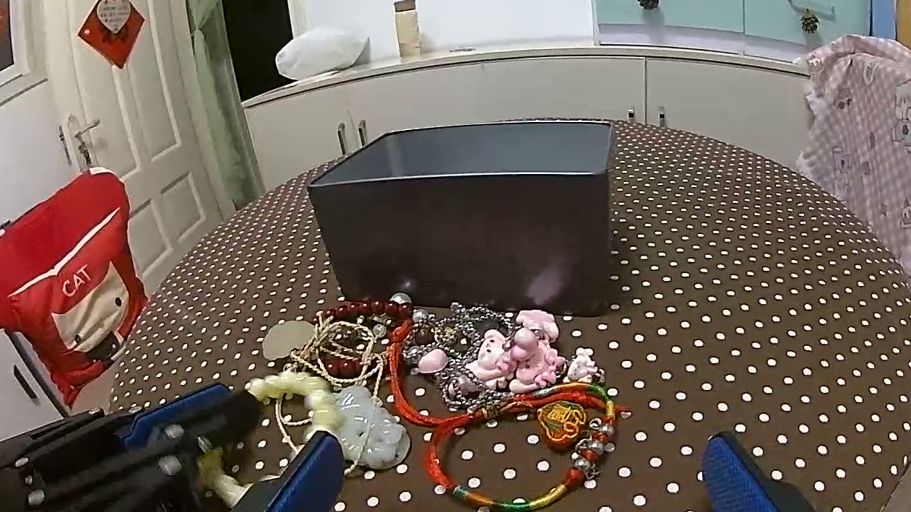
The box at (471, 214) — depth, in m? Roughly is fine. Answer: 0.19 metres
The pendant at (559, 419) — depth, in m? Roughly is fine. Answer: 0.15 metres
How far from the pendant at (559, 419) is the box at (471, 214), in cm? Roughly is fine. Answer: 9 centimetres
